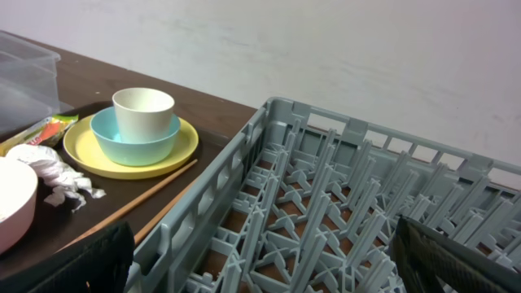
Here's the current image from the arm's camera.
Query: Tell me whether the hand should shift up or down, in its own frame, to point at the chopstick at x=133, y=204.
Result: down
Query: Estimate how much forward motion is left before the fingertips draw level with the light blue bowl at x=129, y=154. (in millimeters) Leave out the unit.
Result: 235
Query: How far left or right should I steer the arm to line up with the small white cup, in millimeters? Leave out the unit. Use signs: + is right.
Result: -152
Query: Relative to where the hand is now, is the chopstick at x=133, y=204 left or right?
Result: left
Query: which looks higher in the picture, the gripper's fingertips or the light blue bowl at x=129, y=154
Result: the light blue bowl at x=129, y=154
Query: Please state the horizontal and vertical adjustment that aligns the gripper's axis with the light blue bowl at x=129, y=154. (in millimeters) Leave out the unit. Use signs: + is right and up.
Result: [-170, -82]
